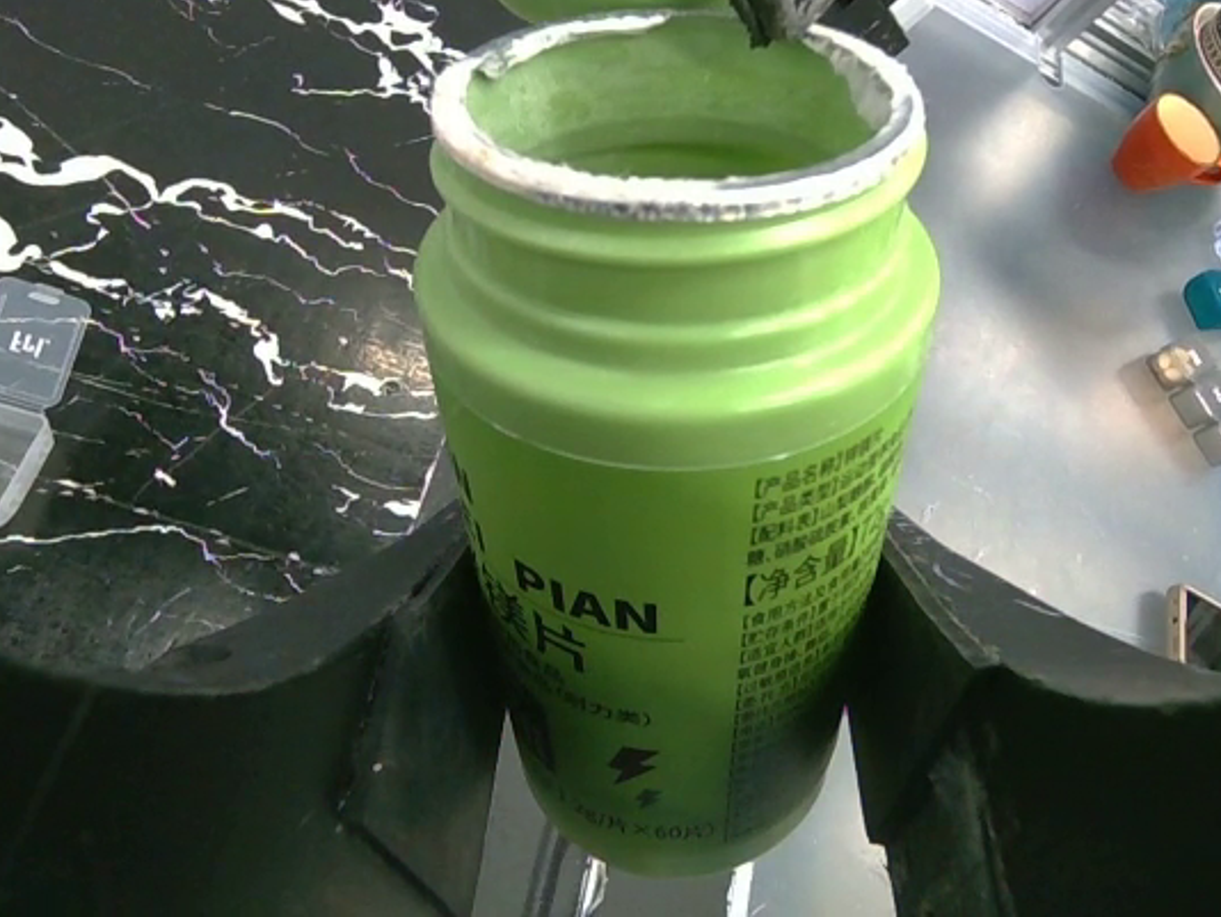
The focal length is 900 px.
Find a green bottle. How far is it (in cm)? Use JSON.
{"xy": [675, 270], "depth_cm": 6.7}
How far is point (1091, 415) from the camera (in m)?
0.560
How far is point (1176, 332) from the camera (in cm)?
63.7
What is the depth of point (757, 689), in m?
0.098
